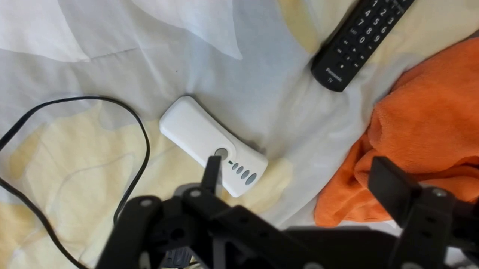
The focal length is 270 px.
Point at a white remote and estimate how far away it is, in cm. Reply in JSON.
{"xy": [197, 128], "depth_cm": 28.2}
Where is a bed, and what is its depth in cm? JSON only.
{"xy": [273, 93], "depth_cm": 30.1}
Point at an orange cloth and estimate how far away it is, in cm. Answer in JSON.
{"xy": [430, 123], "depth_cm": 30.5}
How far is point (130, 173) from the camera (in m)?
0.308
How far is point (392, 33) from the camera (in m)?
0.305
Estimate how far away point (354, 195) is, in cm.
37.0
